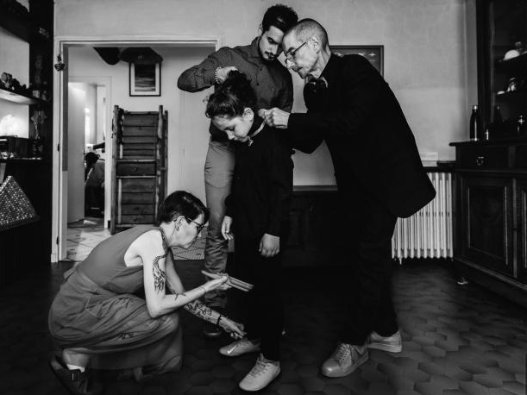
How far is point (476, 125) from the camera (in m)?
3.076
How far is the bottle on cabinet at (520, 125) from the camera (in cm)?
251.8
